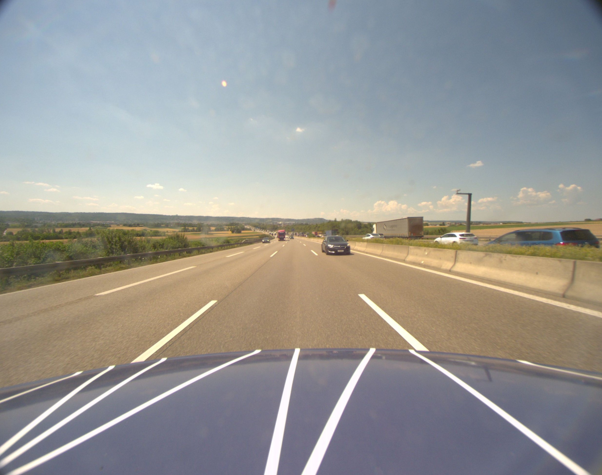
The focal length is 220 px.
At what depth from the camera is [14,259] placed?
10654mm

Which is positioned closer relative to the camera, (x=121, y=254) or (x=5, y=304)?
(x=5, y=304)

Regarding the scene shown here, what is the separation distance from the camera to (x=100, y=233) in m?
16.6

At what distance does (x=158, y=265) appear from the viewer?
14.8m

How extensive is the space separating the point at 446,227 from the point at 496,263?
144 feet

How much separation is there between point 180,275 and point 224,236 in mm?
36264

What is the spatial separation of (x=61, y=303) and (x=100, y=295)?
86cm

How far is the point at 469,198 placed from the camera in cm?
3635

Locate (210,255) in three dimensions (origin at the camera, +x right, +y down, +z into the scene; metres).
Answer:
(-9.24, 1.78, 22.39)

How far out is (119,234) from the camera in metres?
16.9

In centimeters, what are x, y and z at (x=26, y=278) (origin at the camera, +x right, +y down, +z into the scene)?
(-1242, 186, 984)

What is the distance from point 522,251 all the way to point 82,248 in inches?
909

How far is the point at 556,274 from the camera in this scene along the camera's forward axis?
200 inches

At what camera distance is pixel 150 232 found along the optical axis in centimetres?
2172

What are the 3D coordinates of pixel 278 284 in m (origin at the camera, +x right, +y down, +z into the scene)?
(-0.79, 1.63, 7.74)

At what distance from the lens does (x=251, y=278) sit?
879cm

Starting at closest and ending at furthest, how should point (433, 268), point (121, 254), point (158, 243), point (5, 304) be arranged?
point (5, 304), point (433, 268), point (121, 254), point (158, 243)

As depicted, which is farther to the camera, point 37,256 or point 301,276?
point 37,256

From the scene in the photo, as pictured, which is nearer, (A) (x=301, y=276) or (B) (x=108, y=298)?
(B) (x=108, y=298)

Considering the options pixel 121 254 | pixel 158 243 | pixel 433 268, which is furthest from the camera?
pixel 158 243

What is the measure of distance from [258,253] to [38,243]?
48.4ft

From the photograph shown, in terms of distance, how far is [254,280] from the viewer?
852 centimetres

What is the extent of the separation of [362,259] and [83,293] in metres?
13.4
